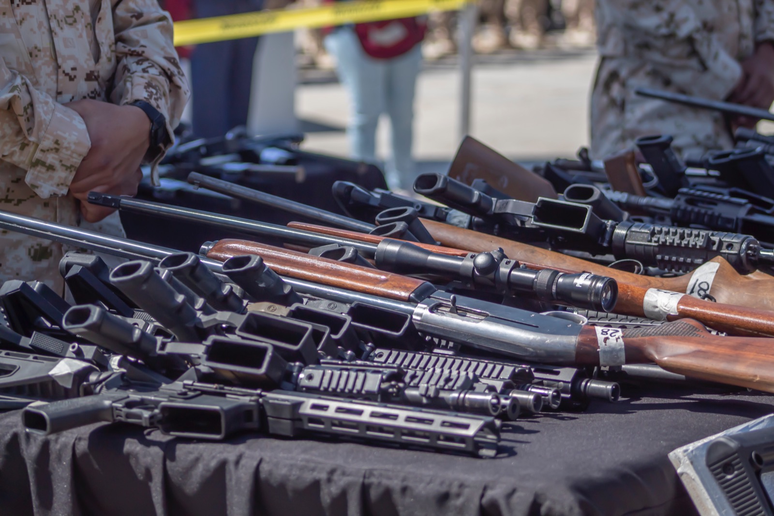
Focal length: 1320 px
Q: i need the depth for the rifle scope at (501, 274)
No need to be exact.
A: 149 cm.
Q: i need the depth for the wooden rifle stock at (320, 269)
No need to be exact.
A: 151 cm.
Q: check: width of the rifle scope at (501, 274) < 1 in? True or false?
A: False.
